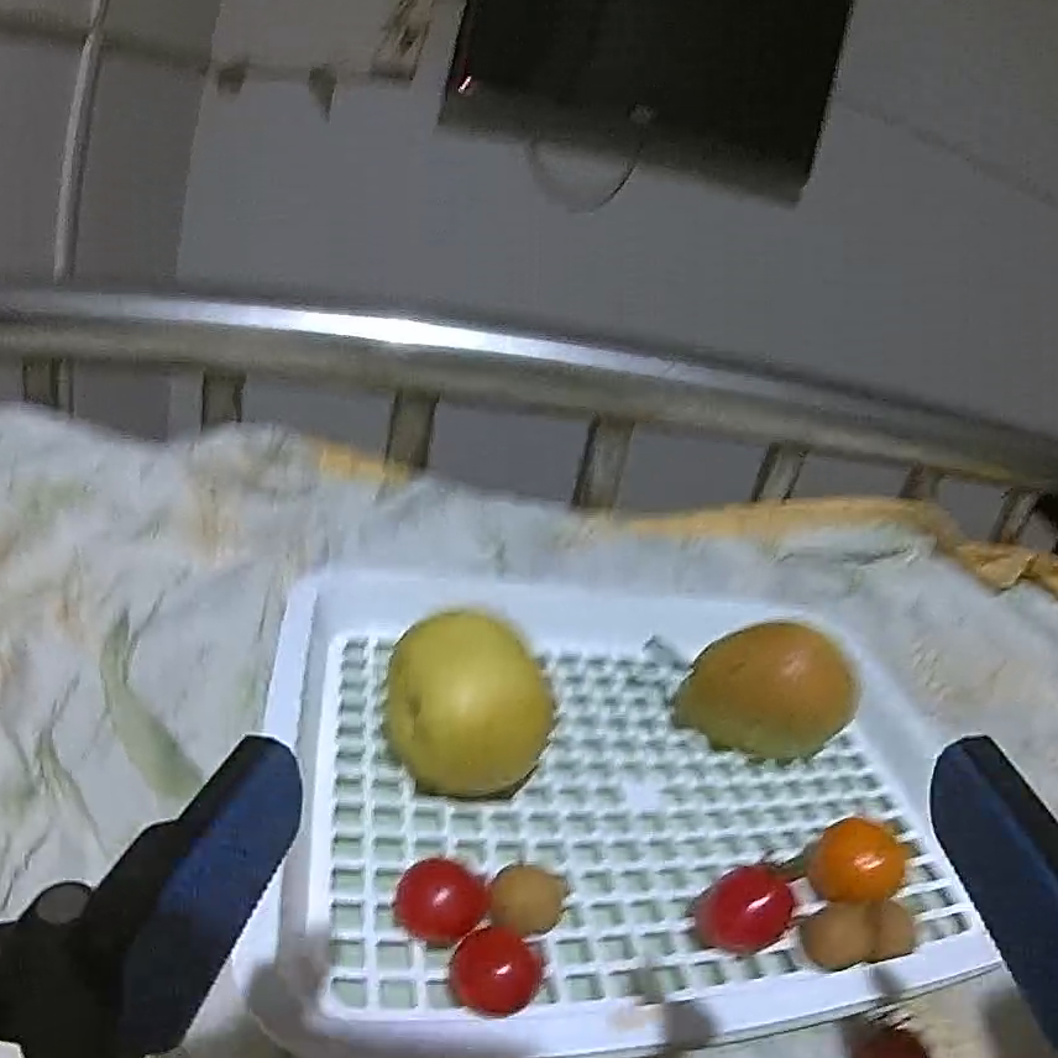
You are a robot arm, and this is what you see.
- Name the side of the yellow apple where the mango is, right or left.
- Right
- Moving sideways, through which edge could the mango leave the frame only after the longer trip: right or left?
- Left
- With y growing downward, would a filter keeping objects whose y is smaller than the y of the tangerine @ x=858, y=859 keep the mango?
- Yes
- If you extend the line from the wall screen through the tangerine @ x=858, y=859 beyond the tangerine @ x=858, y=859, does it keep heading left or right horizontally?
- Right
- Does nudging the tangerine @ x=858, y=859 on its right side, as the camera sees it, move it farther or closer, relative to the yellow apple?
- Closer
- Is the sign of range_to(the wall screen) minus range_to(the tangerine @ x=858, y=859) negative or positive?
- Positive
